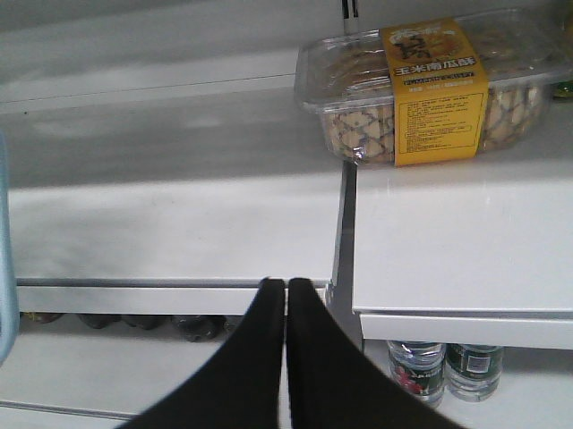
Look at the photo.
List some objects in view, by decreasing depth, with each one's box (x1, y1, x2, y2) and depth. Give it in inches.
clear plastic bottle: [446, 344, 503, 402], 17.9 in
clear plastic bottle: [388, 341, 446, 408], 17.4 in
clear plastic food container: [295, 9, 573, 164], 15.3 in

